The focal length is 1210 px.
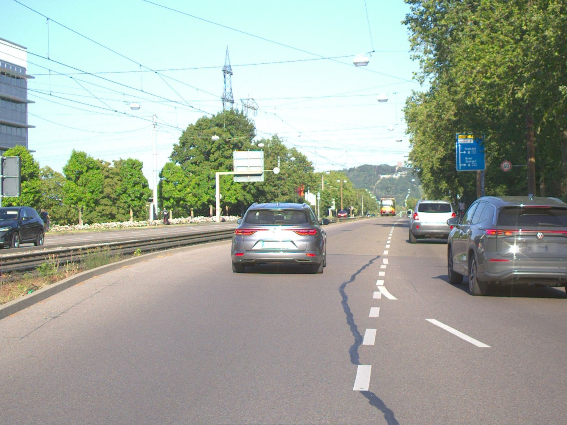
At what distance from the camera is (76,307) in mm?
16632

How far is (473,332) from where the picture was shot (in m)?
14.3

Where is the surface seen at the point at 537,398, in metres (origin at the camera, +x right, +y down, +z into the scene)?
(1.99, 1.45, 9.57)

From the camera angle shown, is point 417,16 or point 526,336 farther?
point 417,16

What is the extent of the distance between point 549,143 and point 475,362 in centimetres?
6679

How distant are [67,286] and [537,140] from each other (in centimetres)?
6106

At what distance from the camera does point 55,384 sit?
9782mm

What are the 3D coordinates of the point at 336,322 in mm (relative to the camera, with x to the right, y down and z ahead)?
(657, 1347, 15015)

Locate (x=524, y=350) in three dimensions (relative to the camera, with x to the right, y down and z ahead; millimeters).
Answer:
(2471, 1411, 12487)

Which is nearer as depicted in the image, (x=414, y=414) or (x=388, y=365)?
(x=414, y=414)

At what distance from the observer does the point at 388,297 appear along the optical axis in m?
18.9

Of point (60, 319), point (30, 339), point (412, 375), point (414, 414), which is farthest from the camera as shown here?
point (60, 319)

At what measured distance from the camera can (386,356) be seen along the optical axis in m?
11.8

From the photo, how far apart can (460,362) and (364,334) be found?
231cm

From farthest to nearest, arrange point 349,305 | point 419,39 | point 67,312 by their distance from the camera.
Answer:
point 419,39, point 349,305, point 67,312

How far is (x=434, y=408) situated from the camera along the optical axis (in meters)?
8.94

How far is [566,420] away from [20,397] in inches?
157

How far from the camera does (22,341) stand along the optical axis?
12469 millimetres

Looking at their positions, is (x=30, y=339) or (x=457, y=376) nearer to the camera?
(x=457, y=376)

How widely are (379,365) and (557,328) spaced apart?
4.36 meters

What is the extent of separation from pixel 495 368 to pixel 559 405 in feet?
6.63

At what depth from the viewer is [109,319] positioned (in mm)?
14900

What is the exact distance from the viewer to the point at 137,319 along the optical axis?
49.5 ft
